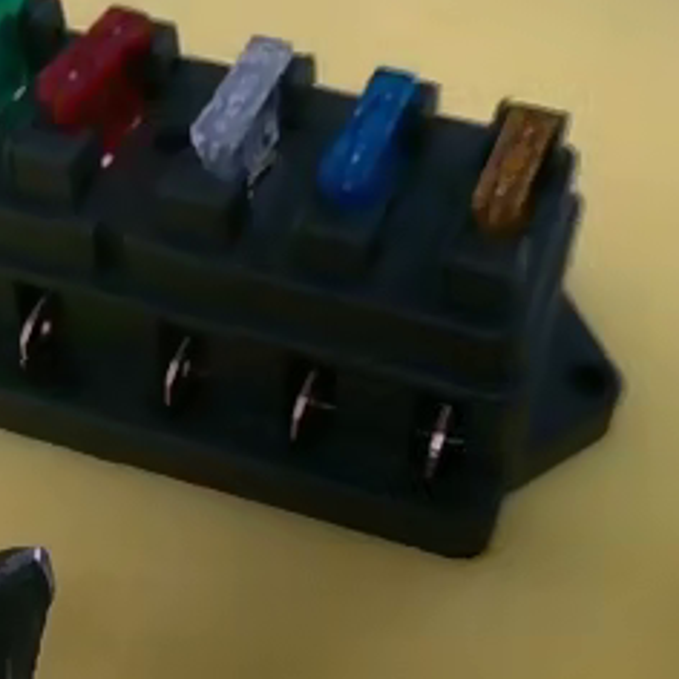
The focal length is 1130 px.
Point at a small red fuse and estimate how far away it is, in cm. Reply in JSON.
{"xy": [87, 87], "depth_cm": 12.6}
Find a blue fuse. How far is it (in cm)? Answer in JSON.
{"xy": [358, 174], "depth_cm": 11.8}
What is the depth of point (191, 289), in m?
0.124
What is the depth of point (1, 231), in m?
0.127
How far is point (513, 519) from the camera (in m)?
0.139
